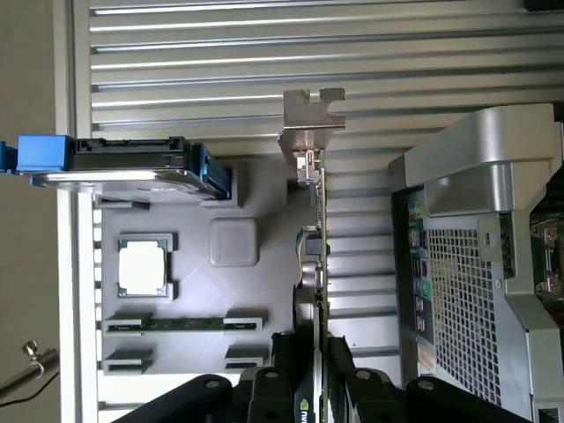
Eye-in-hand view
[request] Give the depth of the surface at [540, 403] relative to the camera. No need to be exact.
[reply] approx. 17 centimeters
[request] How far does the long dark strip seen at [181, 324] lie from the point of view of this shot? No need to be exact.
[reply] approx. 32 centimeters
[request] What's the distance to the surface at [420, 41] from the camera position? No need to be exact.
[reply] approx. 36 centimeters
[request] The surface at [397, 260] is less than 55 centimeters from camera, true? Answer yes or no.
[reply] yes
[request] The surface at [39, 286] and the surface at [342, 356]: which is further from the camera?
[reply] the surface at [39, 286]
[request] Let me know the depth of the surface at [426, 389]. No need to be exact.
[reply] approx. 10 centimeters
